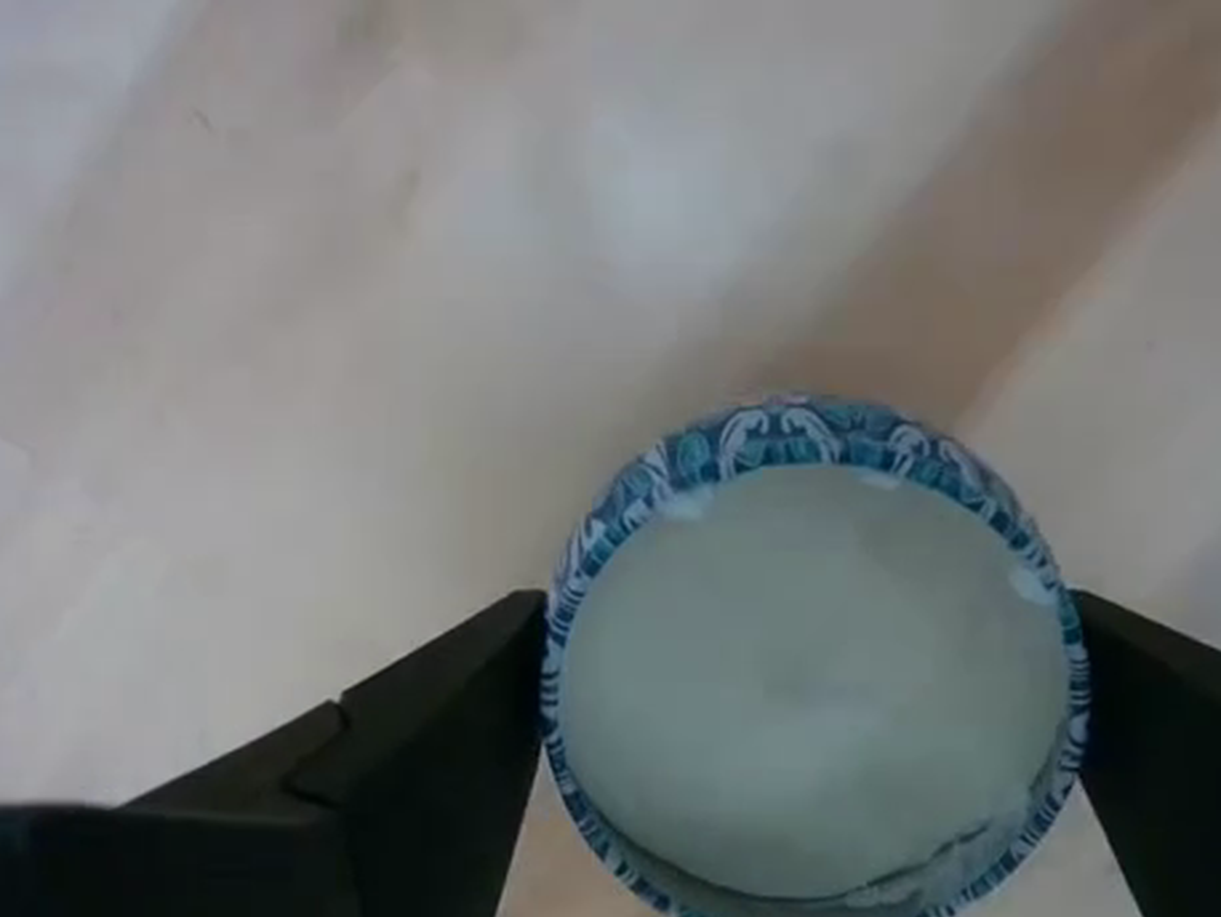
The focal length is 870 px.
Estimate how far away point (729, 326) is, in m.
0.143
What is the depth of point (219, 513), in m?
0.147
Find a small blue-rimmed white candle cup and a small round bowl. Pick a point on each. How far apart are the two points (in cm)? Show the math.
Small blue-rimmed white candle cup: pixel (817, 694), depth ≈ 9.7 cm
Small round bowl: pixel (787, 430), depth ≈ 8.6 cm
Offset across the image ≈ 2.9 cm
Depth offset = 9.7 − 8.6 = 1.1 cm
Total distance = √(offset across the image² + depth offset²) = √(2.9² + 1.1²) = 3.1 cm
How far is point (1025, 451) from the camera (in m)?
0.144
